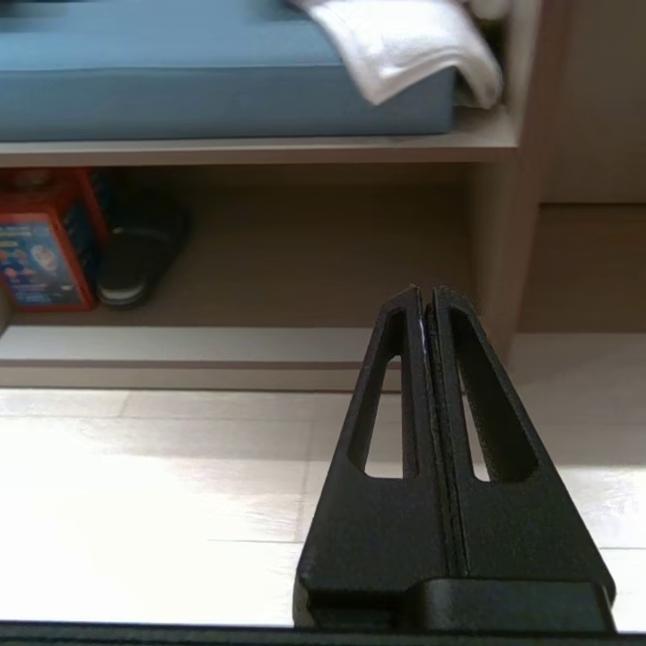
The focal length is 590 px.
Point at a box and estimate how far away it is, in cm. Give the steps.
Position in the image: (30, 225)
Edges: (20, 187), (53, 311)
Apparent size = sqrt((53 - 20)**2 + (311 - 187)**2) = 128 px
True size ~ 20.4 cm
Depth = focal length * true size / apparent size = 590 * 20.4 / 128 = 94.0 cm
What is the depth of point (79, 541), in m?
0.79
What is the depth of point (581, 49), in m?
1.05
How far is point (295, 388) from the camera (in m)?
0.94
